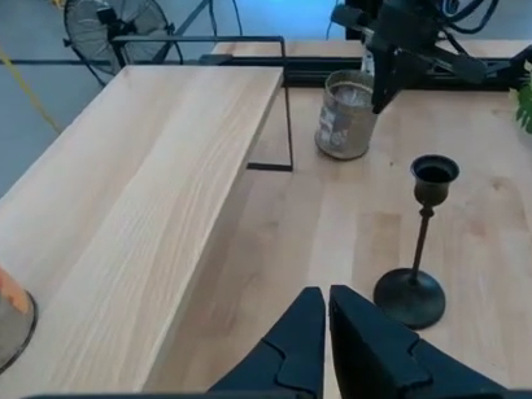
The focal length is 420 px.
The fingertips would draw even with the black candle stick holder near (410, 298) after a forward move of 26.0 centimeters.
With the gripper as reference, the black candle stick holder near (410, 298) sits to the right.
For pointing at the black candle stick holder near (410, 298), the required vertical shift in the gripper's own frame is down.
